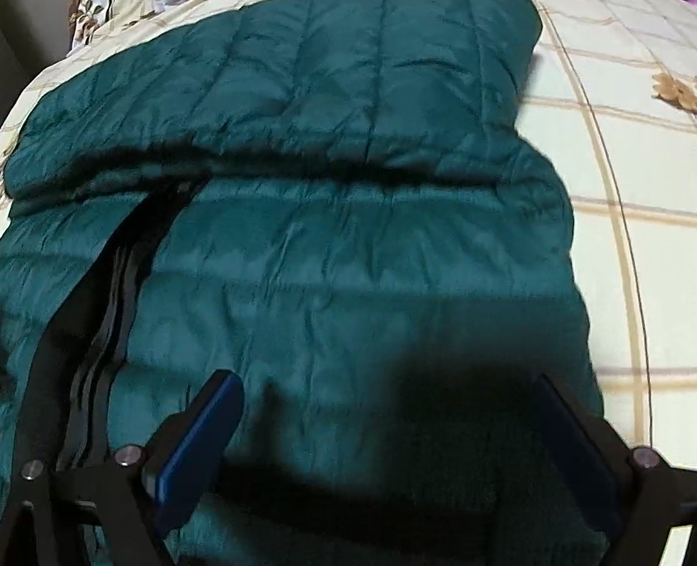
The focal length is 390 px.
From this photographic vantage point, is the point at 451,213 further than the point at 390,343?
Yes

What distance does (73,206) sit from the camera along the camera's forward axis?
224mm

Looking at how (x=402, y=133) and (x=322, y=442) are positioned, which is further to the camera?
(x=402, y=133)

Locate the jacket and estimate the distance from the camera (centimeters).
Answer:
(338,249), 16.4 centimeters

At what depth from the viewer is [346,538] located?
0.11 meters

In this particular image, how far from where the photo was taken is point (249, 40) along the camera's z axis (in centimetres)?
20.0

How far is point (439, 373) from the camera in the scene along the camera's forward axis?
0.13m

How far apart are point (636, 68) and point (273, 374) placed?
0.38m

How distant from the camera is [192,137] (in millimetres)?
166

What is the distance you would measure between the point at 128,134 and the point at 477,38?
0.20 metres

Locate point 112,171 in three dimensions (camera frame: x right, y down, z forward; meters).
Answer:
(-0.151, -0.068, 0.202)

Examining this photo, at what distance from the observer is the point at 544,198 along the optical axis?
0.499 ft

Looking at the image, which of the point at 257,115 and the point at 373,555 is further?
the point at 257,115

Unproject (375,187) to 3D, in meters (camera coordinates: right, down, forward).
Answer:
(0.013, -0.046, 0.181)

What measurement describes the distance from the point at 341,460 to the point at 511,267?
0.10 meters

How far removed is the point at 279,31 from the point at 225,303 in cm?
17.1

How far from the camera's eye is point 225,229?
0.592 feet

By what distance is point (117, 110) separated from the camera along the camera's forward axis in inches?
7.26
